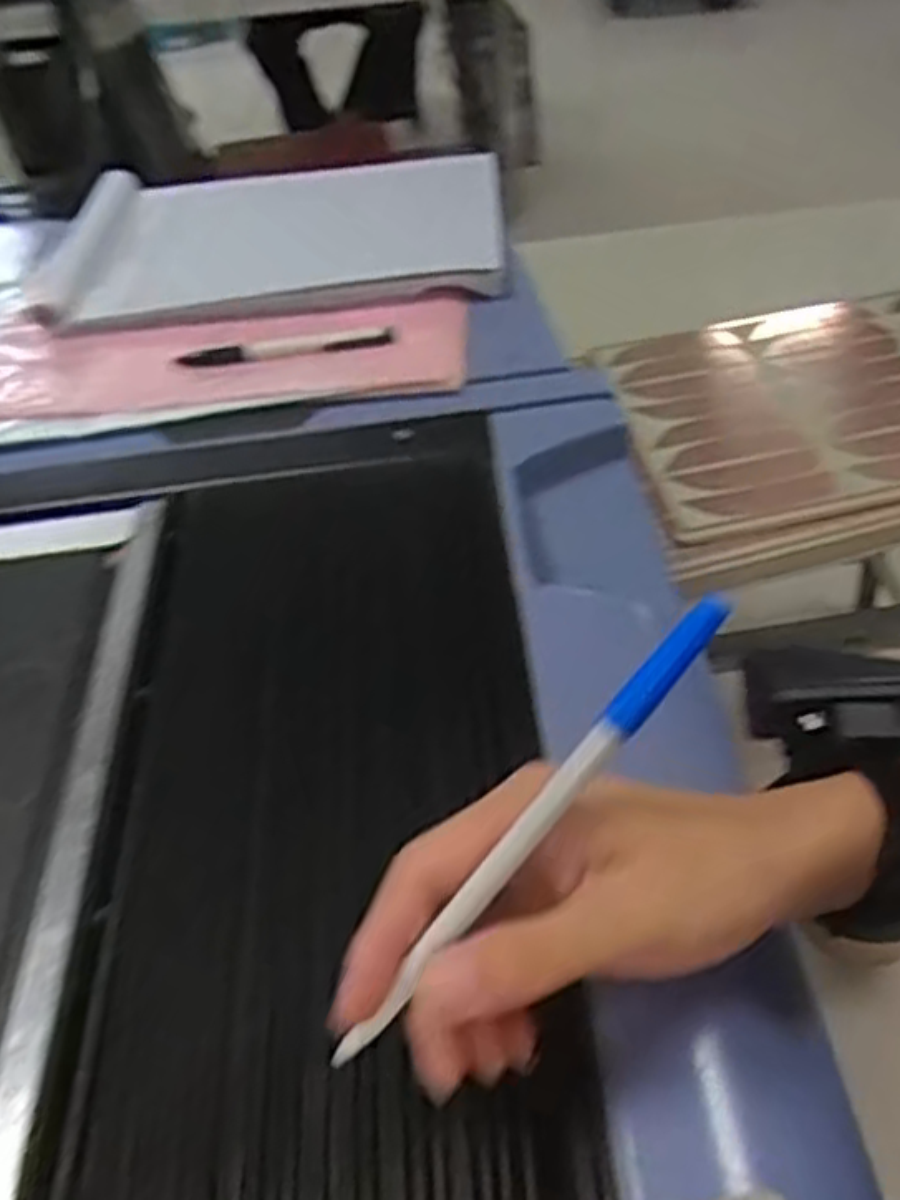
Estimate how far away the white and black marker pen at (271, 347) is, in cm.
62.0
